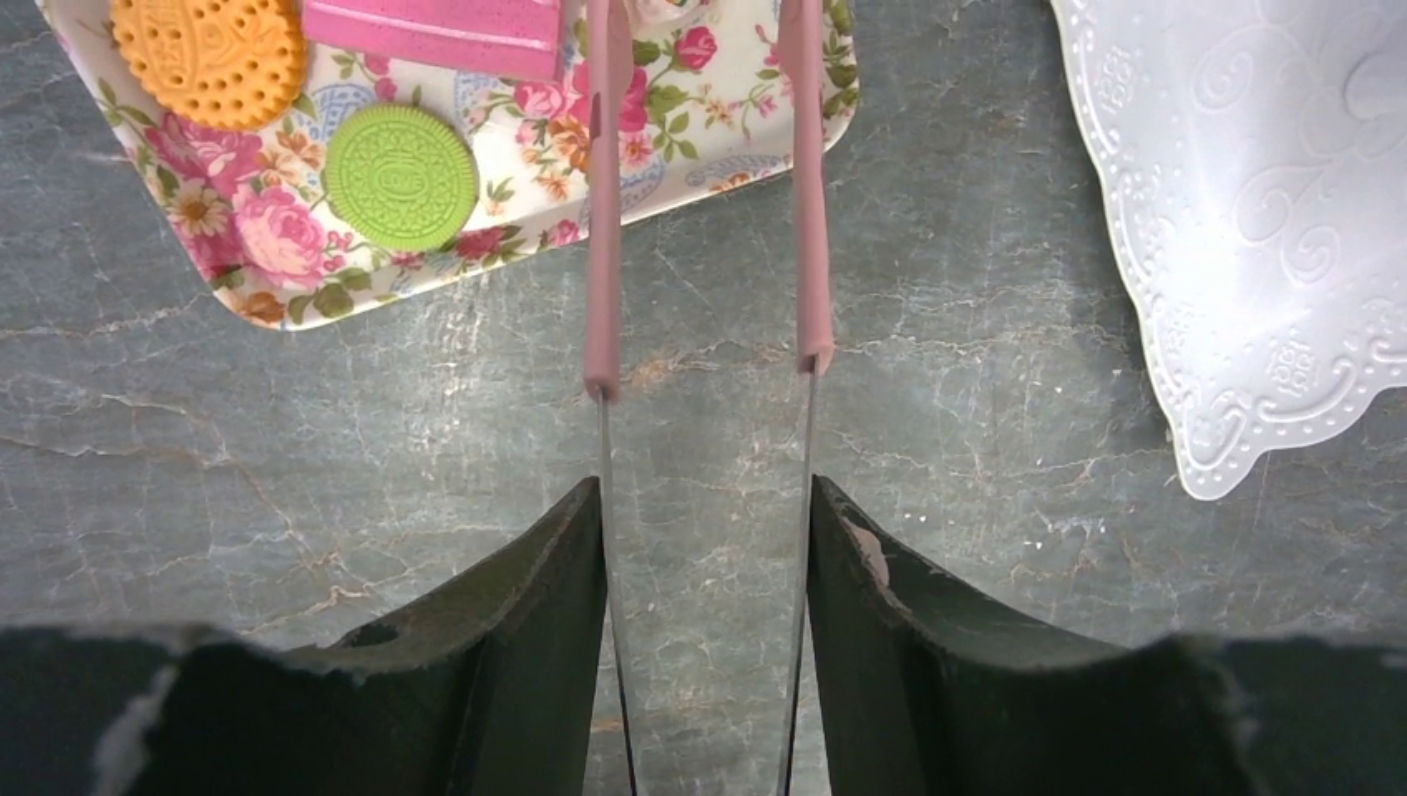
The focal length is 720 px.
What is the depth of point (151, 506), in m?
0.256
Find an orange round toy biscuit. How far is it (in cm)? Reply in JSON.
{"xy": [208, 60], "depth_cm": 19.9}
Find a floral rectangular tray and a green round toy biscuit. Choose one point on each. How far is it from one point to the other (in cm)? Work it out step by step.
Floral rectangular tray: at (500, 249), depth ≈ 23.0 cm
Green round toy biscuit: at (400, 174), depth ≈ 22.0 cm
Gap in the image plane ≈ 3.5 cm
Depth gap = 23.0 - 22.0 = 1.0 cm
Distance = sqrt(gap in the image plane^2 + depth gap^2) = sqrt(3.5^2 + 1.0^2) = 3.6 cm
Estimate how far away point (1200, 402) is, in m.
0.287
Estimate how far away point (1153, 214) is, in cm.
26.4
